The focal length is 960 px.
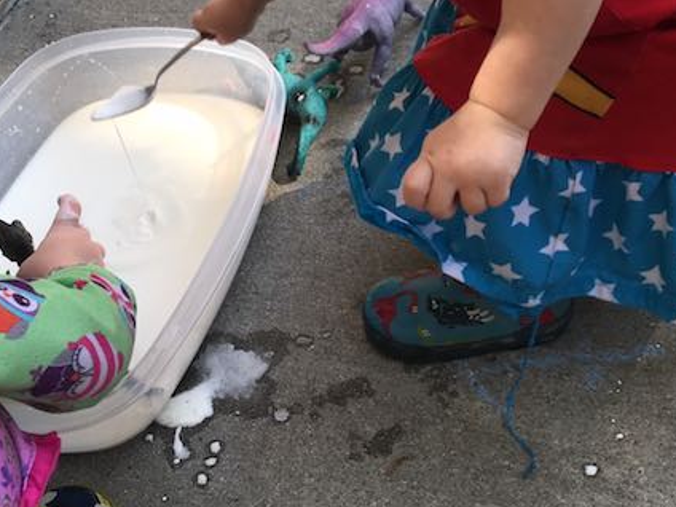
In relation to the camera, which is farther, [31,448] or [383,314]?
[383,314]

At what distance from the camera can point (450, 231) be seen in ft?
3.05

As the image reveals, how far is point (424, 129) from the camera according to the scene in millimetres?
905

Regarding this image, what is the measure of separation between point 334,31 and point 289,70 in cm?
11

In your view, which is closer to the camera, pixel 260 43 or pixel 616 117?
pixel 616 117

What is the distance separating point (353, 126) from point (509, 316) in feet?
1.32

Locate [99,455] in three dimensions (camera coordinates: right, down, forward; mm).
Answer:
(-253, 214, 1005)

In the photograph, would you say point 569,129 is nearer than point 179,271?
Yes

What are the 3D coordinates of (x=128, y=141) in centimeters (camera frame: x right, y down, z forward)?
(-30, -16, 133)

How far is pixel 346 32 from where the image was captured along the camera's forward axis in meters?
1.30

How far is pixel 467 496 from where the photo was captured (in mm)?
941

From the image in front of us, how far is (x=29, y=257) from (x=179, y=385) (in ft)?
0.80

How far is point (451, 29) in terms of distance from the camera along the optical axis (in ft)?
3.13

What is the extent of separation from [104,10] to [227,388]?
2.70 ft

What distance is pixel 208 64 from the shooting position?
1319mm

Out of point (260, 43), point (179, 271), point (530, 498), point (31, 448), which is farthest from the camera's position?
point (260, 43)

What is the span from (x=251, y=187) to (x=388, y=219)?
0.23m

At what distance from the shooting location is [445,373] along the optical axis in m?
1.04

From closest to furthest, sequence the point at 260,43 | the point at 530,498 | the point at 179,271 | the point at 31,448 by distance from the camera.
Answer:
the point at 31,448
the point at 530,498
the point at 179,271
the point at 260,43

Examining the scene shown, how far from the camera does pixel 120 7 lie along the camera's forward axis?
5.20ft

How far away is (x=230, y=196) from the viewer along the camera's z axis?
123cm

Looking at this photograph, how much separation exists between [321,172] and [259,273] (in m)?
0.18

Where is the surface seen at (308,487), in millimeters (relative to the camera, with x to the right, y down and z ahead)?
(-30, 234, 963)
